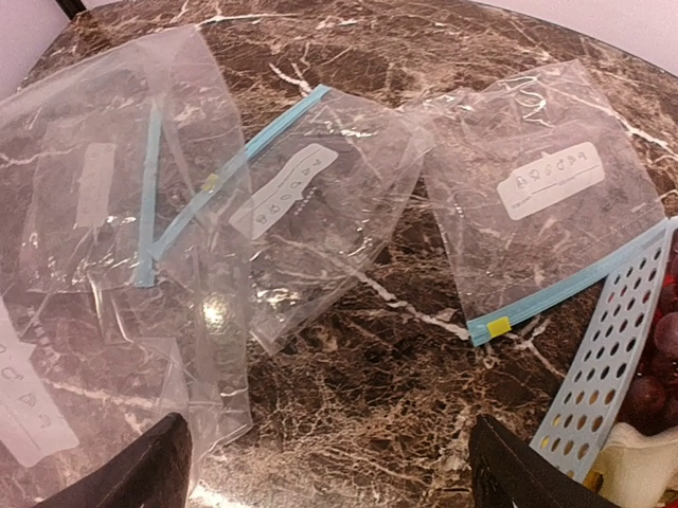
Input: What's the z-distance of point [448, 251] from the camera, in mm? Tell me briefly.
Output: Somewhere near 235 mm.
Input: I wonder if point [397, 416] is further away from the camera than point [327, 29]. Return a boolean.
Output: False
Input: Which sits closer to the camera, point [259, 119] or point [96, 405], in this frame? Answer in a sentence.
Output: Point [96, 405] is nearer.
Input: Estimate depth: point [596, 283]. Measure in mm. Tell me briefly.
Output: Looks like 215 mm.
